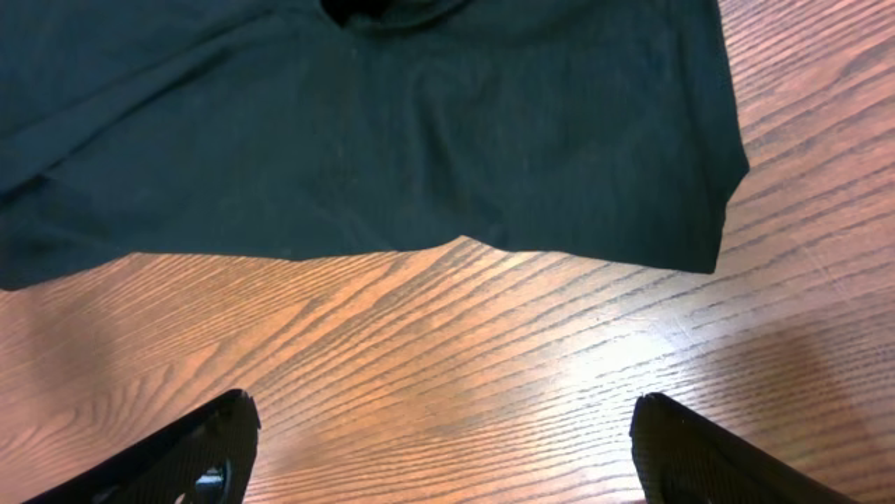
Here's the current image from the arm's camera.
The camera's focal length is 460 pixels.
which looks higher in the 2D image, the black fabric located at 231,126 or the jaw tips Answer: the black fabric located at 231,126
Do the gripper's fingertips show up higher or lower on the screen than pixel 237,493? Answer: higher
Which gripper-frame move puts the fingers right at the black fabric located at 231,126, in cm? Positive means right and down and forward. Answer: [-14.1, -2.2, 23.1]
